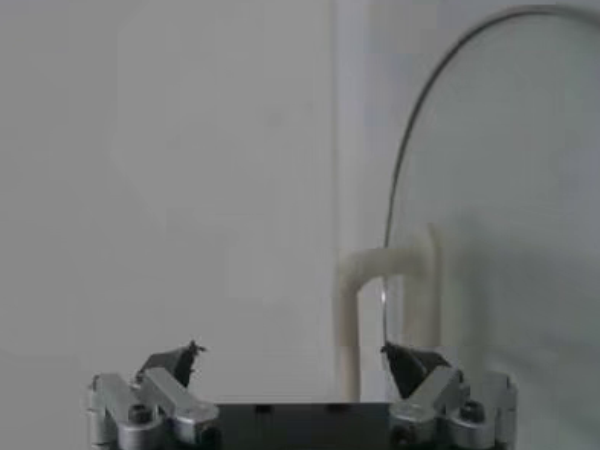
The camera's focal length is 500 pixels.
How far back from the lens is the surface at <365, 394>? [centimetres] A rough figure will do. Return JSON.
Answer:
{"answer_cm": 47}
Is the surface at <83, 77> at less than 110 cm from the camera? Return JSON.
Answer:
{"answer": true}
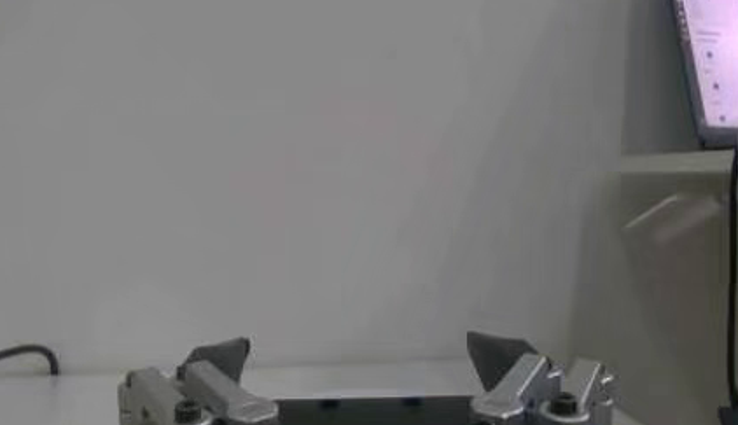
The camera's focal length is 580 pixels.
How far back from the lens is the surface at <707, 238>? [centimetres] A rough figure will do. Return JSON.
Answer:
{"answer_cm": 72}
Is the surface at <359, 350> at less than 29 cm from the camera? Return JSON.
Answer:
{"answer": false}
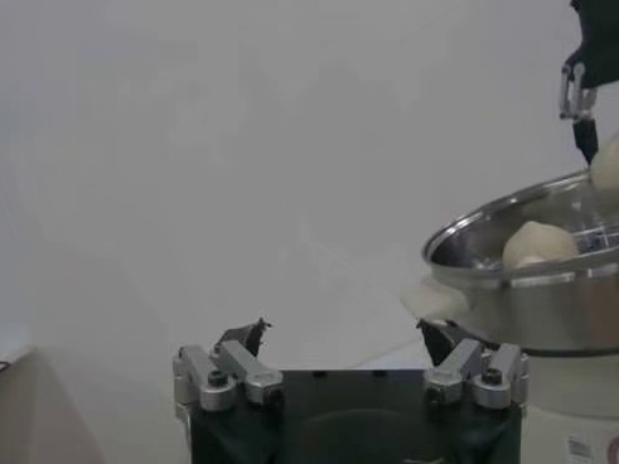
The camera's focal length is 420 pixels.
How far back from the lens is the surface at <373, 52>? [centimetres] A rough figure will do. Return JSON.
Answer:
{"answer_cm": 67}
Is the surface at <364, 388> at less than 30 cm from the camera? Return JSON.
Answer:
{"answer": true}
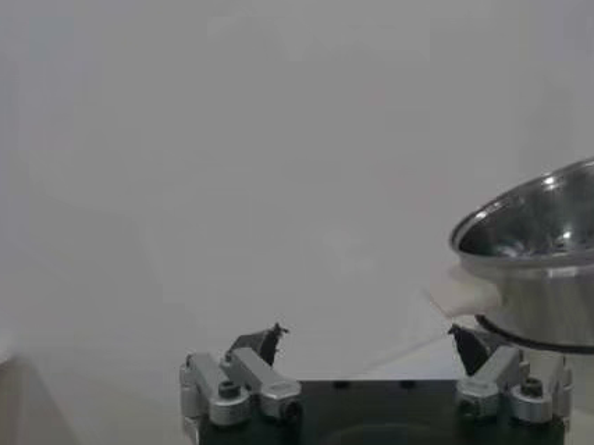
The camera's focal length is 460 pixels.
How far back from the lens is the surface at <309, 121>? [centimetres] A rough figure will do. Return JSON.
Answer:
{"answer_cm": 68}
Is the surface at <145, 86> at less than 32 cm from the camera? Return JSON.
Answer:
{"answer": false}
